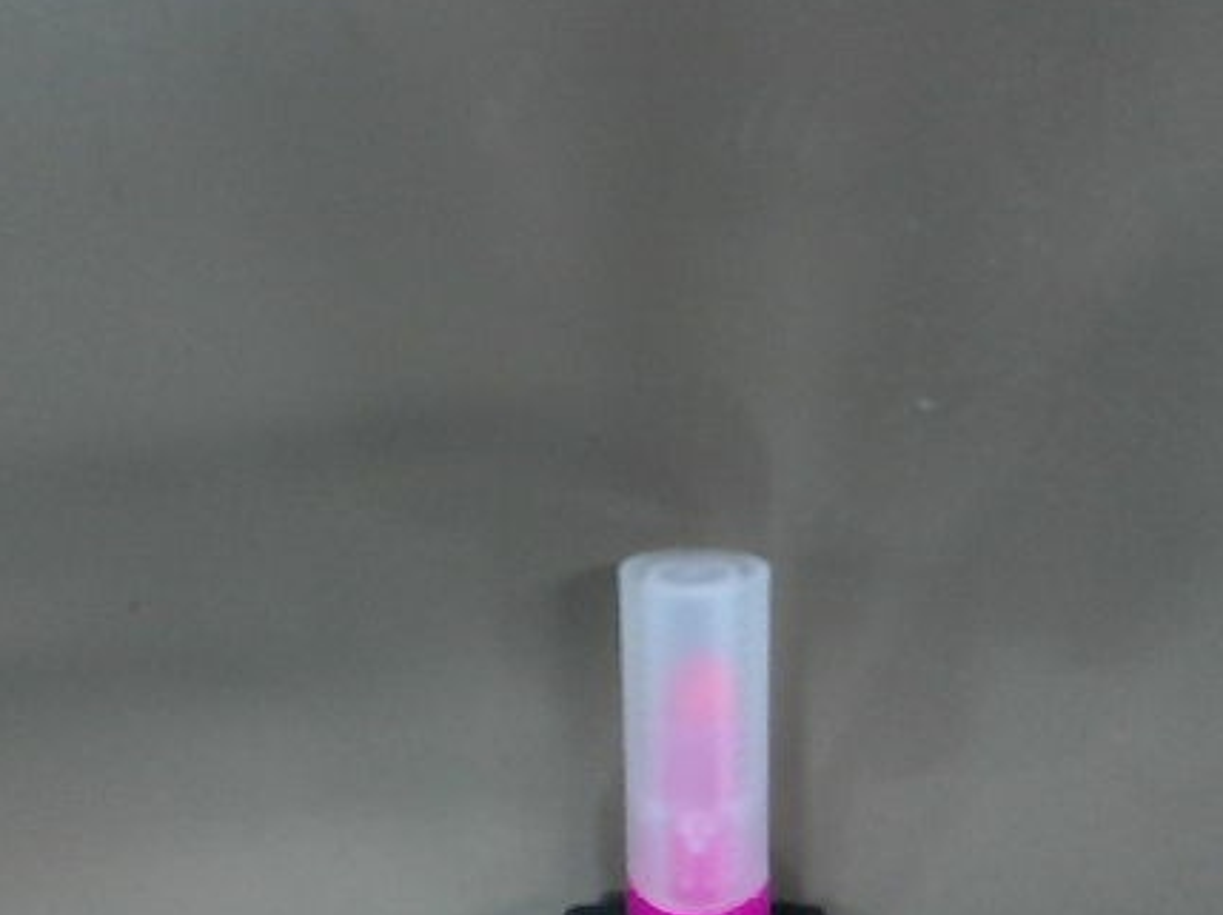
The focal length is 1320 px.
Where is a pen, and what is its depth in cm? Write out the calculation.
Position in the image: (694, 602)
Opposite edges: (628, 872), (768, 872)
Size in pixels = 768 − 628 = 140 px
Real size ≈ 1.5 cm
Depth = focal length × real size / size in pixels = 1320 × 1.5 / 140 = 14.1 cm
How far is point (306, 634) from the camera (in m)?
0.159
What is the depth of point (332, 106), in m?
0.142
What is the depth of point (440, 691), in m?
0.158
